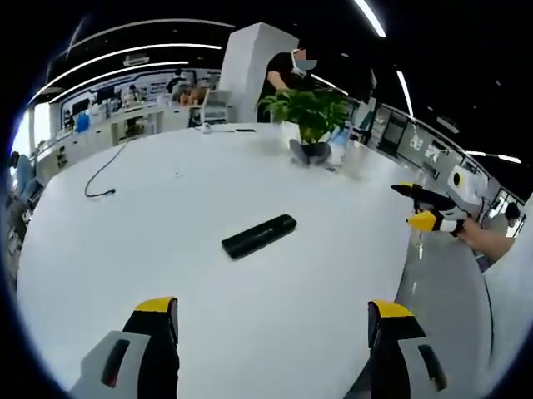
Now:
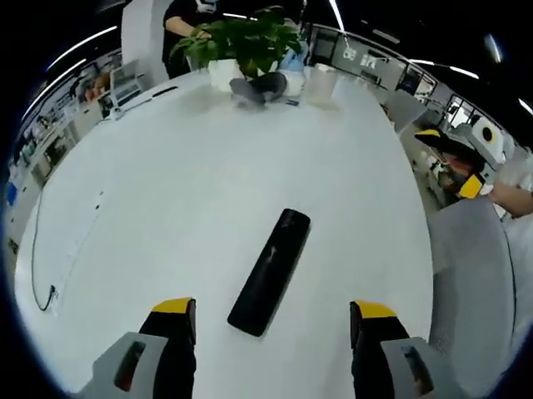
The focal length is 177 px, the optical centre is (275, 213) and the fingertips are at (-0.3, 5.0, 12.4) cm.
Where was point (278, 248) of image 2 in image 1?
[273, 229]
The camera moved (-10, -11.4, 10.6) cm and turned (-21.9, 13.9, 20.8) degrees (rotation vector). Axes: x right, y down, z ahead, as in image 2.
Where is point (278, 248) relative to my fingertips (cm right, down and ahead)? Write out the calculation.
In image 1: (273, 229)
Lens distortion: small
Without the rotation = (273, 229) rotated by (21.9, -13.9, -20.8) degrees = (222, 168)
Shift in y = 168 - 248 = -80 px
Pixels from centre = 168 - 213 = -45 px
Depth = (focal length * move down - pixels from centre * move ahead) / shift = (177 * (-11.4) - (-45) * 10.6) / (-80) = (-2017.8 - (-477)) / (-80) = -1540.8 / (-80) = 19.3 cm
Right of the camera = (x - centre x) * depth / focal length = (278 - 275) * 19.3 / 177 = 0.3 cm
Down from the camera = (y - centre y) * depth / focal length = (248 - 213) * 19.3 / 177 = 3.8 cm
From the fingertips = (right, down, depth) - fingertips = (0.3, 3.8, 19.3) - (-0.3, 5.0, 12.4) = (0.6, -1.2, 6.9) cm
Between the fingers? no
